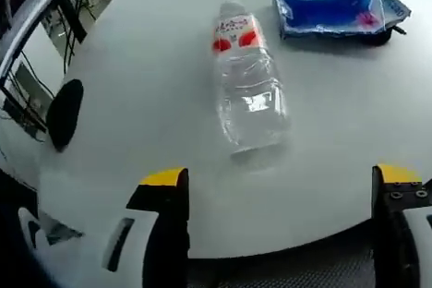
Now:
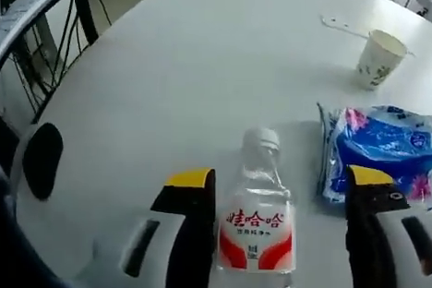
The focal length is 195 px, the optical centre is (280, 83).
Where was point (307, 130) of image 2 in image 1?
[266, 10]
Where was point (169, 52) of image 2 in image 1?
[154, 5]
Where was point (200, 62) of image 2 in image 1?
[180, 1]
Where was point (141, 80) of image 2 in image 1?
[139, 25]
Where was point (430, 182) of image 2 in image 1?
[374, 14]
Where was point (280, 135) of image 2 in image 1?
hidden
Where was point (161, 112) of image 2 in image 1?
[159, 32]
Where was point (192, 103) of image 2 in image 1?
[181, 20]
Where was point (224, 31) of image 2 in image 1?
out of view
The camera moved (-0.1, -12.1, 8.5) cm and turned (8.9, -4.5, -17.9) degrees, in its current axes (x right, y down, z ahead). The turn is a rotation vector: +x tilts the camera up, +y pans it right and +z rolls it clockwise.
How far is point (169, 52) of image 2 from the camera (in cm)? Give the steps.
Match in image 1: (154, 5)
Lens distortion: too large to triangulate
Depth ≈ 26.0 cm
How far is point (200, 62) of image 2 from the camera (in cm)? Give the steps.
Match in image 1: (180, 1)
Lens distortion: too large to triangulate
Depth ≈ 25.9 cm
